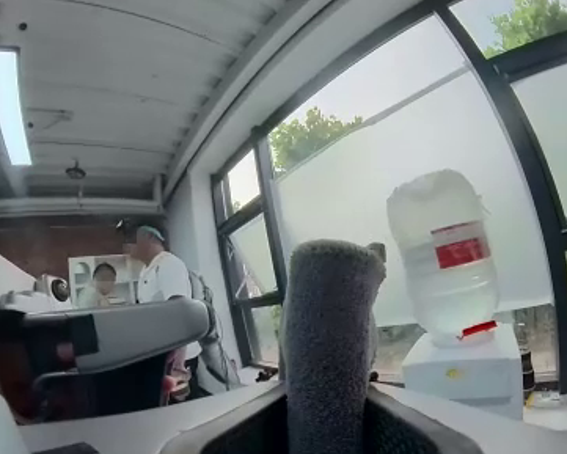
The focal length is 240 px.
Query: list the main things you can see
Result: grey towel, water bottle, white dispenser, windows, two people
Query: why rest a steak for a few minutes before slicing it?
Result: Resting helps it hold onto its juices so less runs out when you cut it.
Query: Find the depth of the dispenser @ column 465, row 368. A rough figure will do.
Result: around 15 inches
Query: Is it more than 5 inches from the camera to the cloth @ column 332, row 329? Write 1 for yes and 0 for no.
Result: 0
Query: How much farther into the scene does the spot at pixel column 305, row 178 lie than the spot at pixel column 456, row 68? A rough figure will do.
Result: around 32 inches
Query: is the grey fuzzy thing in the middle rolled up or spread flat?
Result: It's rolled up.
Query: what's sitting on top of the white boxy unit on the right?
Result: a large clear water bottle
